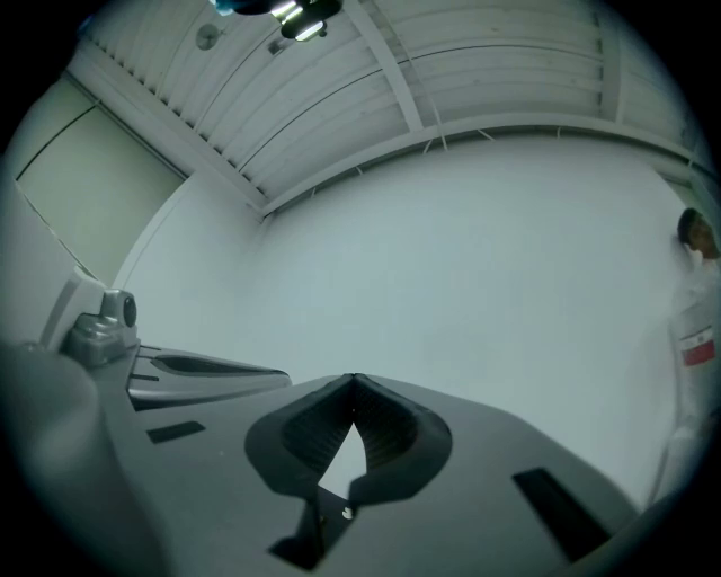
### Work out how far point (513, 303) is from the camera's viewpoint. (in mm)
Around 445 mm.

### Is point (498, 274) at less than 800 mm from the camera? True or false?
True.

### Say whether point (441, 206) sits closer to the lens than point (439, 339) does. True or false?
False.

